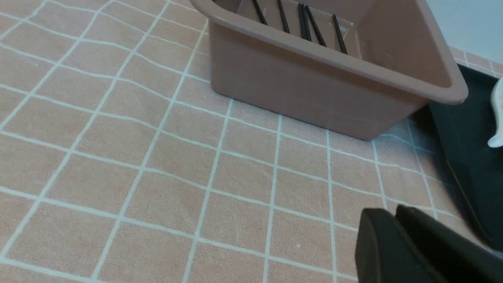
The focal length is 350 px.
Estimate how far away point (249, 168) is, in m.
0.274
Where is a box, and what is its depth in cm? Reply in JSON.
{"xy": [314, 98], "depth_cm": 29.4}
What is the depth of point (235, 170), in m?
0.269
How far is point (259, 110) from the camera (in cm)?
32.0
